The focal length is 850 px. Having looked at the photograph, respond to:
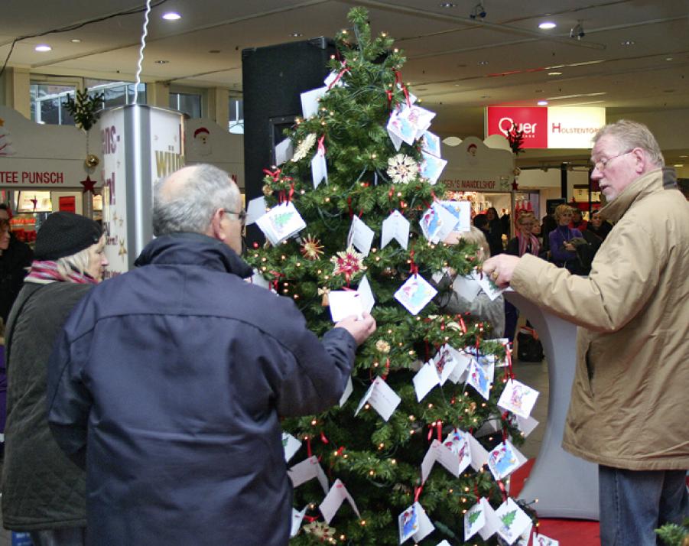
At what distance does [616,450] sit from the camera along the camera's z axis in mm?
2312

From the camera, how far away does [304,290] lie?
2602 mm

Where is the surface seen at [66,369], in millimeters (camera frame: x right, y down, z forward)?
(-551, 192, 1684)

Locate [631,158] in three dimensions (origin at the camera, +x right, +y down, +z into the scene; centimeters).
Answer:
(80, -32, 236)

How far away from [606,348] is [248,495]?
1.20 m

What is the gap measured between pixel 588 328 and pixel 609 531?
0.60m

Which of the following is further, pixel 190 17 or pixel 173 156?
pixel 190 17

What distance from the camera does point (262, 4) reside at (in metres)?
9.52

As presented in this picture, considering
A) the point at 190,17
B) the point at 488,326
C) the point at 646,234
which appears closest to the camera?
the point at 646,234

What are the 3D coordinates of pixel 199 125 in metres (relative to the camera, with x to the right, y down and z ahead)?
(-1.85, -1.89, 10.85)

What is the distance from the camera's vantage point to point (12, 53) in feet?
40.2

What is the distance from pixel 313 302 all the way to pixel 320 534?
71 cm

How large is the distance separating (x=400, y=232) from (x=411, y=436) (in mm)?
665

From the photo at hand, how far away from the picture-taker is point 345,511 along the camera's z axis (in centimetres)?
262

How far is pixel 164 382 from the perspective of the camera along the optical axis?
1.57 metres

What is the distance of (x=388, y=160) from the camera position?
8.52ft

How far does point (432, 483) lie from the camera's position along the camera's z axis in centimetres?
263

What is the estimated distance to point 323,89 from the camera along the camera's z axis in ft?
8.95

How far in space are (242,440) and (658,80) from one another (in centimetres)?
1488

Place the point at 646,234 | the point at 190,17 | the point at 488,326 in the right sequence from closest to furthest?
the point at 646,234, the point at 488,326, the point at 190,17

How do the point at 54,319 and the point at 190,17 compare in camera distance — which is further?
the point at 190,17

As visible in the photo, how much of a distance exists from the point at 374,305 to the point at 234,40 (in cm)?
951

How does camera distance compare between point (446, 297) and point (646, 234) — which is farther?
point (446, 297)
